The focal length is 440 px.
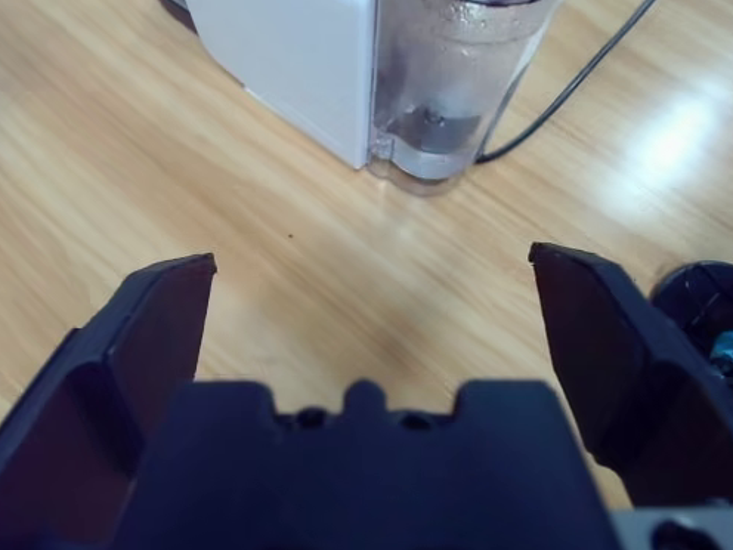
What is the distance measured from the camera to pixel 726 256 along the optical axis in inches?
13.11

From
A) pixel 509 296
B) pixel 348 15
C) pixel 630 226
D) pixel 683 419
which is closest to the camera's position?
pixel 683 419

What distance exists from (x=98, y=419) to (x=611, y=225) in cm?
35.7

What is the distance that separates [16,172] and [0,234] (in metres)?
0.052

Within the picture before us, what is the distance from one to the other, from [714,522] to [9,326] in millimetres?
370

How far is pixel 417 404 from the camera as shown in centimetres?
28.6

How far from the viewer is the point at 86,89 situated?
0.360 m

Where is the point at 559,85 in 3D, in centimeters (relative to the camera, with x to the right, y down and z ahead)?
(16.7, -16.4, 38.2)

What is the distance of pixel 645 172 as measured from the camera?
35.6cm

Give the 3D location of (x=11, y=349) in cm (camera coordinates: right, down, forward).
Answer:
(-23.5, 4.9, 28.5)

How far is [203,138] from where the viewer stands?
34.8cm

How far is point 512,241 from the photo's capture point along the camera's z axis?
329 mm

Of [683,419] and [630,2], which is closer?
[683,419]

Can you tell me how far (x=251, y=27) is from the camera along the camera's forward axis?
29.1 centimetres

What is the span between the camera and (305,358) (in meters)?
0.292

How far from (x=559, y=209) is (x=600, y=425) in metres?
0.287

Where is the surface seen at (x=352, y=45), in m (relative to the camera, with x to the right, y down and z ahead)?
(-0.008, -0.123, 0.236)

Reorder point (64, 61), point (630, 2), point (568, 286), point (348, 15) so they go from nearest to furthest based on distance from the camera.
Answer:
point (568, 286)
point (348, 15)
point (64, 61)
point (630, 2)

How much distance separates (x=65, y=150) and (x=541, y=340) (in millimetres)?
384

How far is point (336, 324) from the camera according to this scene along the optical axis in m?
0.302

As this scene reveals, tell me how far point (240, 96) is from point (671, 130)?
1.191ft

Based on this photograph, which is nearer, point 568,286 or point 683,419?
point 683,419

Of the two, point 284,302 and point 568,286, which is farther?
point 284,302
